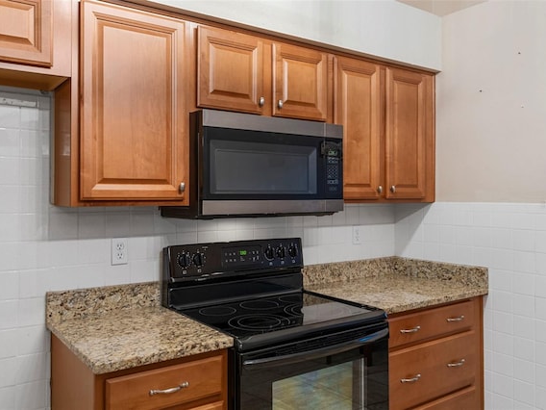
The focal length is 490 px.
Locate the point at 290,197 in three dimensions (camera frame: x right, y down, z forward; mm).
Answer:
(78, -32, 2140)

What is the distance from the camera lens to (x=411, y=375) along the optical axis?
226 centimetres

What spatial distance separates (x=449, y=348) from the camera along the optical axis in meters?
2.42

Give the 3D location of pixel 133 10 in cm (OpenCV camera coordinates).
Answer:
(-52, -72, 180)

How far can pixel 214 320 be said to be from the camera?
1.93 metres

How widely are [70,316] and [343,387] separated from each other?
44.5 inches

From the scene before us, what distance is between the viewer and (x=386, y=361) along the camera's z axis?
2.09 m

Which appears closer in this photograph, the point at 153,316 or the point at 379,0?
the point at 153,316

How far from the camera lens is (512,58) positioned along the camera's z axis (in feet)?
8.06

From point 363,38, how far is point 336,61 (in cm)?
20

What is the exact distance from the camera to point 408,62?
262 cm

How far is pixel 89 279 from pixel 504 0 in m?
2.40

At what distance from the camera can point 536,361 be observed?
2355 millimetres

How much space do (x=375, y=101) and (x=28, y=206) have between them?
1707mm

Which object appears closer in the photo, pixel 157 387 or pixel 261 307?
pixel 157 387

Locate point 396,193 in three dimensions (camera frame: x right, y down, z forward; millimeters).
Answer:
(664, -59, 2623)

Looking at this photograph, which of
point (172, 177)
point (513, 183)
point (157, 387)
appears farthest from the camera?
point (513, 183)

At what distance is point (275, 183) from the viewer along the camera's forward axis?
82.6 inches

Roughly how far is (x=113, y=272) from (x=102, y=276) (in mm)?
50

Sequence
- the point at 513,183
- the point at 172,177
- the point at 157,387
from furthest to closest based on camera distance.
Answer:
the point at 513,183 → the point at 172,177 → the point at 157,387

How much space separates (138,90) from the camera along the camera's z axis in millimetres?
1813

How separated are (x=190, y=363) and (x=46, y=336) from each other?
685mm
